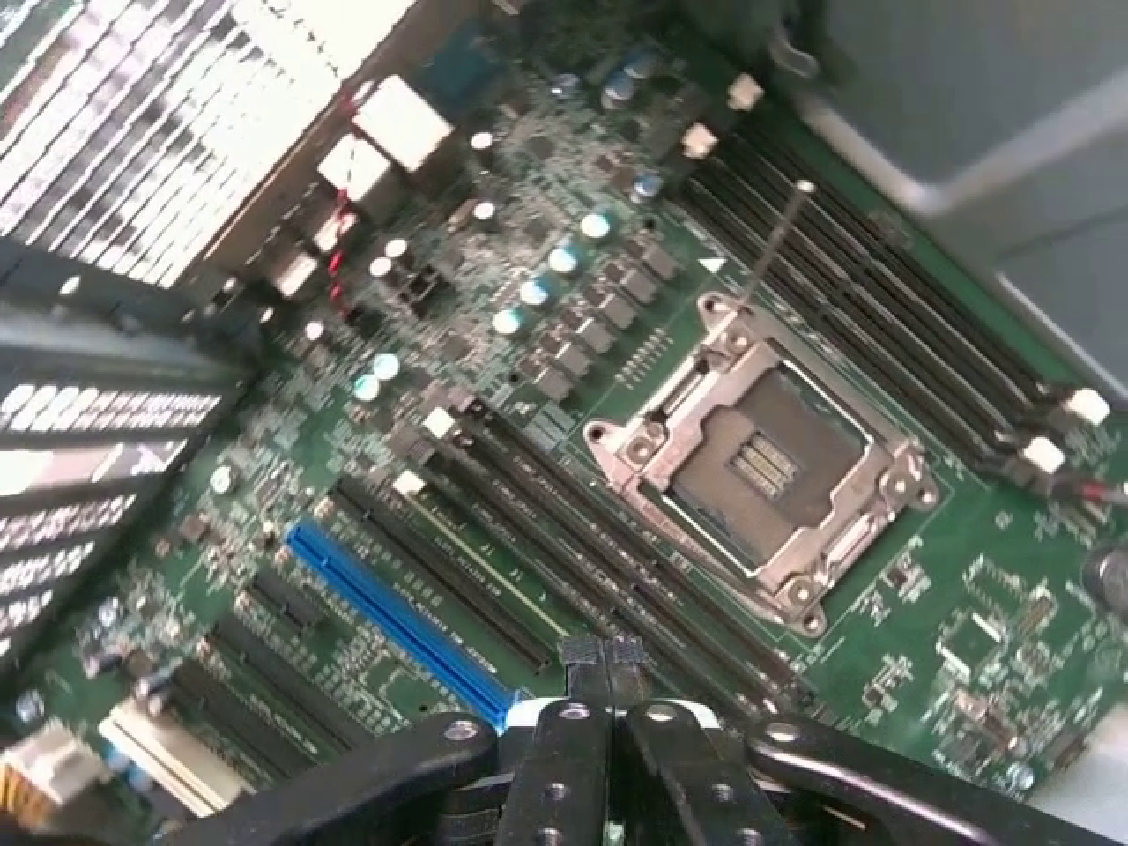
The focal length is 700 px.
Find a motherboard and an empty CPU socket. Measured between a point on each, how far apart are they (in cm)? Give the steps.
Motherboard: pixel (527, 353), depth ≈ 22.8 cm
Empty CPU socket: pixel (767, 467), depth ≈ 22.8 cm
Offset in the image plane ≈ 8.7 cm
Depth offset = 22.8 − 22.8 = 0.0 cm
Total distance = √(offset in the image plane² + depth offset²) = √(8.7² + 0.0²) = 8.7 cm
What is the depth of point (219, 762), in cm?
22.9
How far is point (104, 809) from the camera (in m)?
0.23
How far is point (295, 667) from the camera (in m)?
0.23
